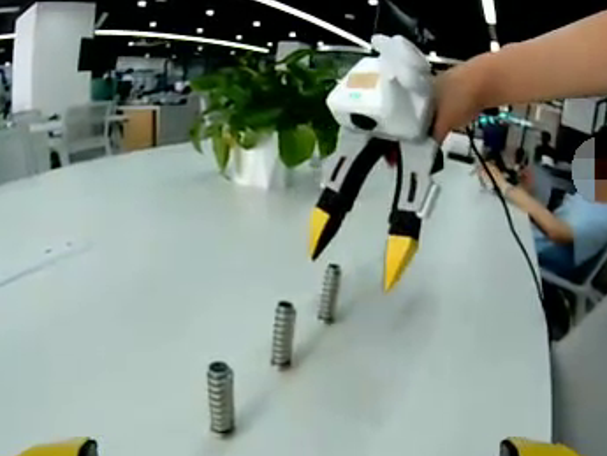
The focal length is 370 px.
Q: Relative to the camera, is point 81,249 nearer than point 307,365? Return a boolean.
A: false
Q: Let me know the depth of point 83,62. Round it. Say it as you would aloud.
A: three hundred eleven centimetres
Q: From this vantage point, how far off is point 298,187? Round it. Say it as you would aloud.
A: eighty-two centimetres
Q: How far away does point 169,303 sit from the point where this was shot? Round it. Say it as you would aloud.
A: thirty-five centimetres
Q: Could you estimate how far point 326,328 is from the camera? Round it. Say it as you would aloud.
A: thirty-four centimetres
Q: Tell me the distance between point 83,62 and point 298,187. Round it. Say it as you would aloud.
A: three hundred sixty centimetres
